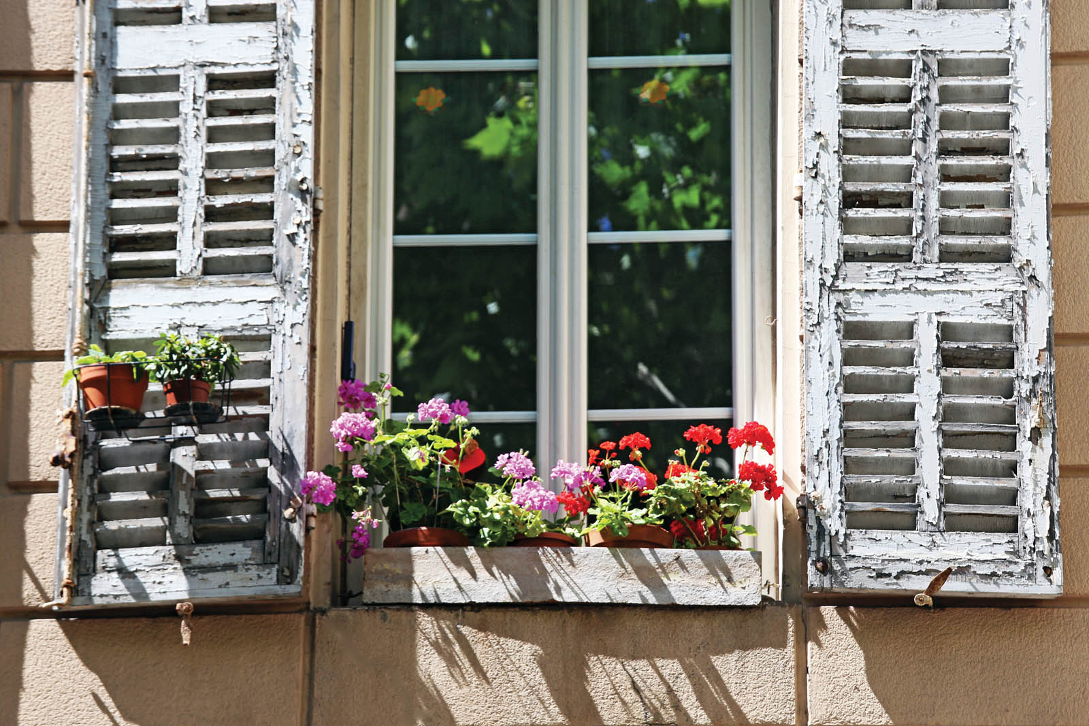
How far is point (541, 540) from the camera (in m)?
7.910
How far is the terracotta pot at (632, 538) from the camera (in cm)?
785.5
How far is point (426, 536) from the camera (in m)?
7.922
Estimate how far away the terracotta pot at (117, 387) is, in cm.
760.5
